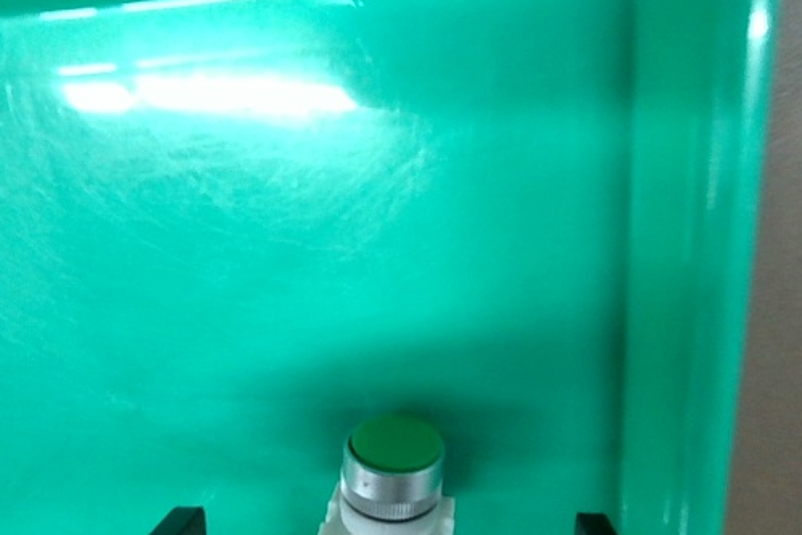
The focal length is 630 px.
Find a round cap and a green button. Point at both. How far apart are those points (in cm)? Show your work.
Round cap: pixel (390, 482), depth ~ 15.5 cm
Green button: pixel (395, 443), depth ~ 16.3 cm
Offset across the image ~ 0.8 cm
Depth offset = 16.3 - 15.5 = 0.8 cm
Distance = sqrt(offset across the image**2 + depth offset**2) = sqrt(0.8**2 + 0.8**2) = 1.1 cm
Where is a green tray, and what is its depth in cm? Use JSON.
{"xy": [266, 184], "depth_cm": 15.8}
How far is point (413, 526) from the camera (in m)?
0.160
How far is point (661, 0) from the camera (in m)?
0.128
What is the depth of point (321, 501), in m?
0.195
